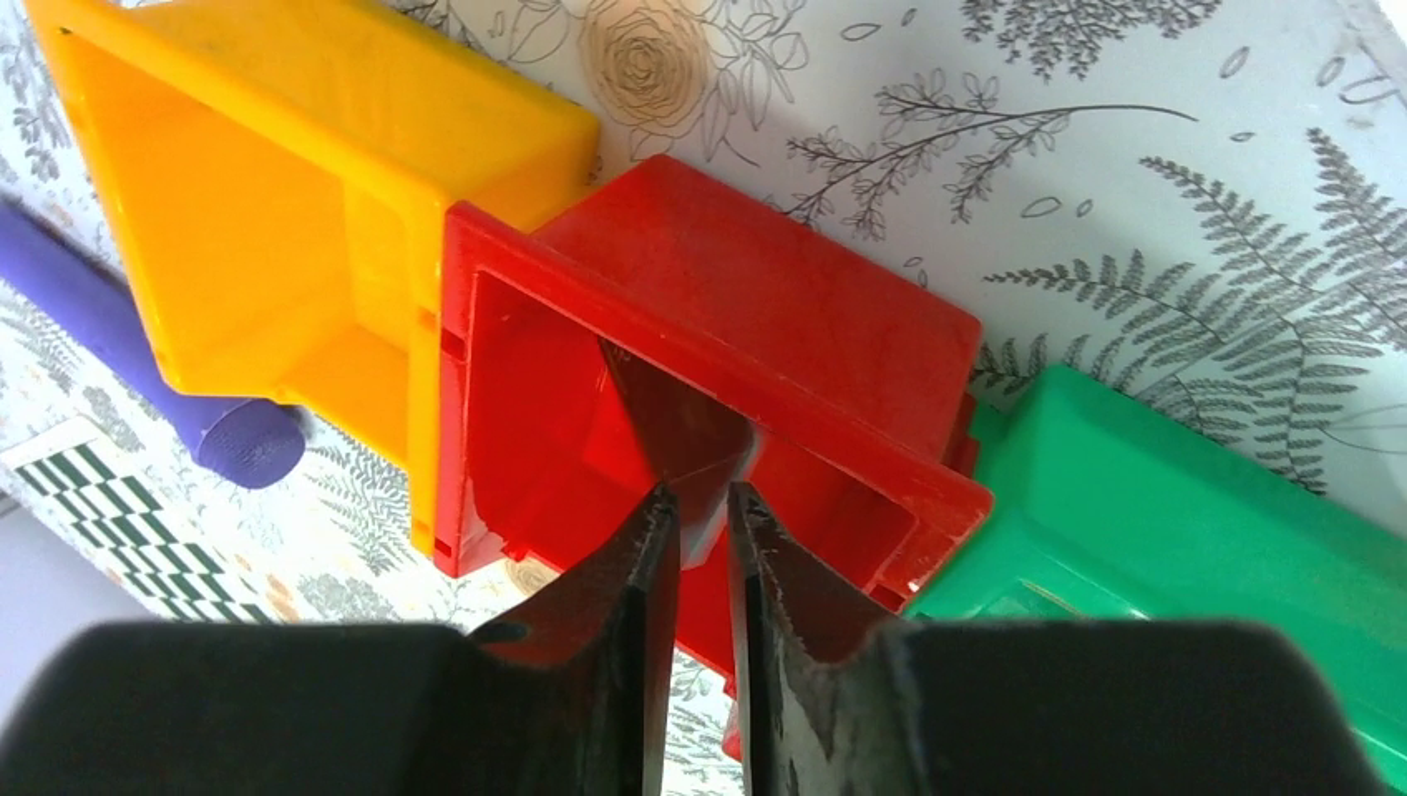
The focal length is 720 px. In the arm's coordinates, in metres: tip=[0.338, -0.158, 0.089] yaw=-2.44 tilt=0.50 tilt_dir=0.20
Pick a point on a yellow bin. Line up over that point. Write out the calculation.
Yellow bin: at (291, 123)
Going straight down, the gripper lands at: (833, 312)
Error right in the image ≈ -0.100 m
Error up in the image ≈ 0.063 m
Image right, in the arm's axes = (cos(yaw), sin(yaw)) = (cos(-2.44), sin(-2.44)) = (-0.764, -0.645)
Image up, in the arm's axes = (-sin(yaw), cos(yaw)) = (0.645, -0.764)
Move = error right · image right + error up · image up = -0.100 · (-0.764, -0.645) + 0.063 · (0.645, -0.764) = (0.117, 0.016) m
New position = tip + move = (0.338, -0.158) + (0.117, 0.016) = (0.455, -0.142) m
Length of the move = √(0.117² + 0.016²) = 0.118 m
Lined up before the move (within 0.02 m)? 0.118 ≥ 0.02, so no
